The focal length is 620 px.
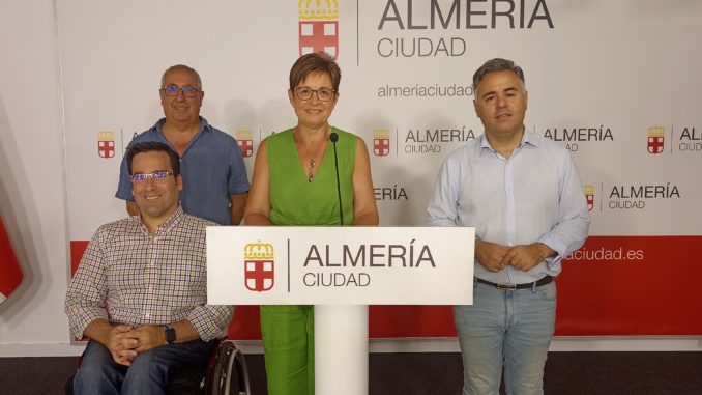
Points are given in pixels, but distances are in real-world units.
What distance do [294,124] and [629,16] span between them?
6.97 feet

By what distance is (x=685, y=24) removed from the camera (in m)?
3.72

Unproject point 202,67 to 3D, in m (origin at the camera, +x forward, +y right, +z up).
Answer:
(3.70, -0.89, 0.78)

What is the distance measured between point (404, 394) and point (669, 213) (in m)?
2.03

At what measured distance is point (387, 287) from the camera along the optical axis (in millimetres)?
1527

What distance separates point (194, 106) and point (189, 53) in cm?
85

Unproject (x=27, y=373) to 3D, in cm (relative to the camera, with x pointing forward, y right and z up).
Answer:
(362, -190, -103)

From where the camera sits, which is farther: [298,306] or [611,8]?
[611,8]

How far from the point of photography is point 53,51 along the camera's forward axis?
12.1ft

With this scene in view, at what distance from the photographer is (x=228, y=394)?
7.02ft

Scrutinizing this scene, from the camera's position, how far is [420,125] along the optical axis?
3.76m

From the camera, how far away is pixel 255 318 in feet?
13.0

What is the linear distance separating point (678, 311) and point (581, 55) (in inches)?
69.1

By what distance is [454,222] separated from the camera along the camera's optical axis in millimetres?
2080

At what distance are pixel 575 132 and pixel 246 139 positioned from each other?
2005mm

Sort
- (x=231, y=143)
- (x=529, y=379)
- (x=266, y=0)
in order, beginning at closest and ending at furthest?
(x=529, y=379) < (x=231, y=143) < (x=266, y=0)

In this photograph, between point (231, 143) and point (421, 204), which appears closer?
point (231, 143)

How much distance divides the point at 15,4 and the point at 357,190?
273 cm

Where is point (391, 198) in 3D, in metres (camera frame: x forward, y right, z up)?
(3.79, 0.25, -0.01)

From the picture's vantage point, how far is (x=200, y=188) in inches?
116

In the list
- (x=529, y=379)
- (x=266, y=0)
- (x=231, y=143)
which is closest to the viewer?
(x=529, y=379)

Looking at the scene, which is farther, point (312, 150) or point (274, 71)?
point (274, 71)

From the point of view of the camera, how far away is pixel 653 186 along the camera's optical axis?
382 cm
